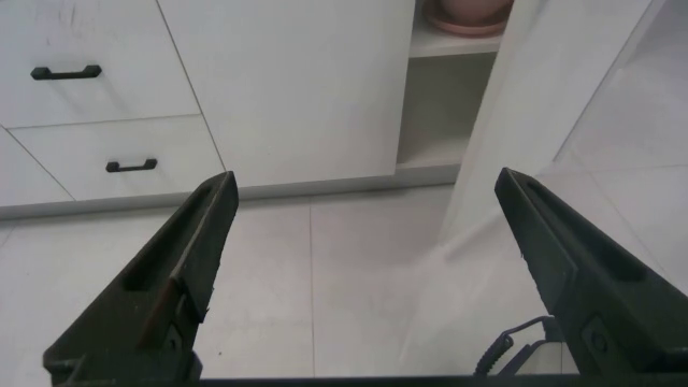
Depth estimate for the surface at (344, 155), please. I need it in cm. -> 79.3 cm.
Depth estimate for the shelf at (452, 45), please. I need it in cm. -> 62.4 cm.
Depth estimate for the surface at (366, 282), please. I need it in cm. -> 79.5 cm.
Depth estimate for the surface at (631, 338), please. I need it in cm. -> 6.9 cm.
Depth estimate for the surface at (238, 23), please. I need it in cm. -> 55.1 cm.
Depth estimate for the surface at (199, 57), please. I need it in cm. -> 58.6 cm.
Is the surface at (533, 233) nearer the camera than the surface at (344, 274), or is it the reverse? -> The surface at (533, 233).
